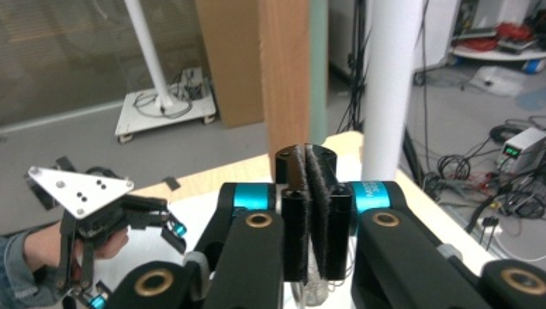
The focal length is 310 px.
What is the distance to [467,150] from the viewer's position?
5.403ft

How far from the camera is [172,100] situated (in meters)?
2.212

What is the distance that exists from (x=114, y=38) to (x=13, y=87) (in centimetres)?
81.2

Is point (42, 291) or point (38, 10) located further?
point (38, 10)

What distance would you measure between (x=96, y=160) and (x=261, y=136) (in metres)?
1.034

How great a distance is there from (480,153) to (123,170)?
1981mm

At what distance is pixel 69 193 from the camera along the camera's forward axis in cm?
30.1

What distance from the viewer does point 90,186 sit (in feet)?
1.019

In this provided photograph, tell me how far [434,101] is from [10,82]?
2984 millimetres

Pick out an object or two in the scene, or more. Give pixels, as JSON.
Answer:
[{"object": "wooden handle", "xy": [283, 69]}]

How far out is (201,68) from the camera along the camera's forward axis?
7.990ft

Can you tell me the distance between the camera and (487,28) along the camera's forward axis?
239.0cm

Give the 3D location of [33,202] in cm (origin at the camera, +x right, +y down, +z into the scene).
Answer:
(-129.2, 26.1, 161.8)

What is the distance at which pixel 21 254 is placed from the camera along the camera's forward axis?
367mm

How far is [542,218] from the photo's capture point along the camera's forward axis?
1248 mm

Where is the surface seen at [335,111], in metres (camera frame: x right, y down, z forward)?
(0.423, -0.290, 2.077)

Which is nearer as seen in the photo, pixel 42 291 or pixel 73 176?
pixel 73 176

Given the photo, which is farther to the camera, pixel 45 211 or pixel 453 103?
pixel 453 103
